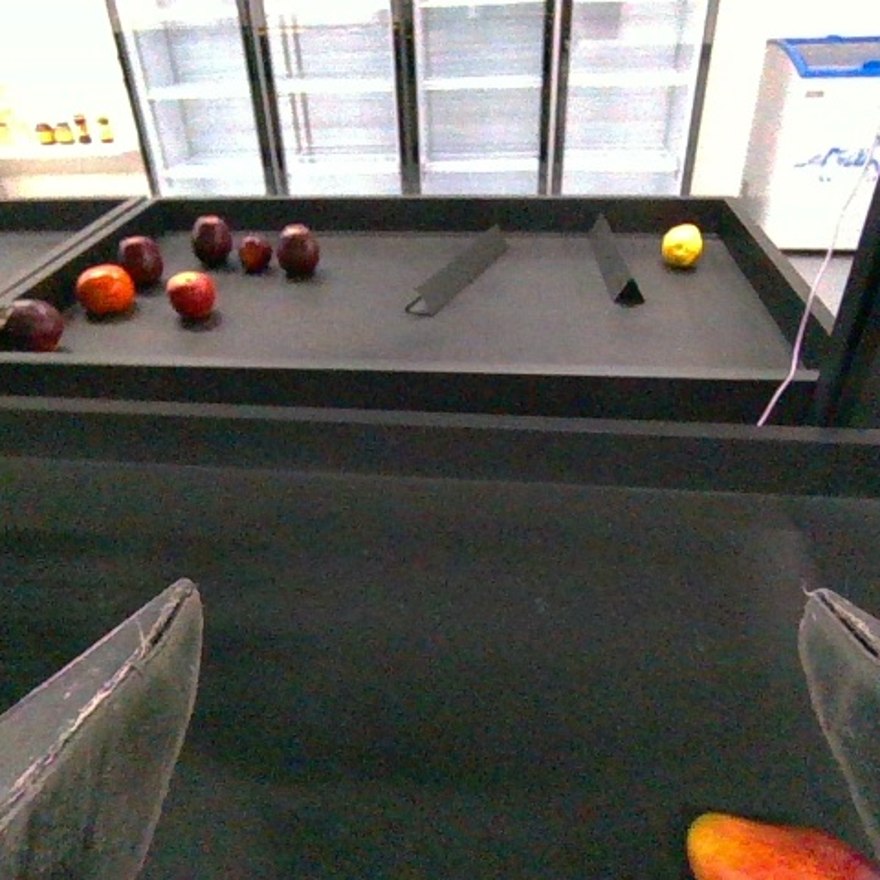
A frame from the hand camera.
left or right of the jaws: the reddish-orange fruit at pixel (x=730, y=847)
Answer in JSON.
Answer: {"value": "right"}
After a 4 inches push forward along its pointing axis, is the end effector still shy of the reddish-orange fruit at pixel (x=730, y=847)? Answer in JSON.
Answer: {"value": true}
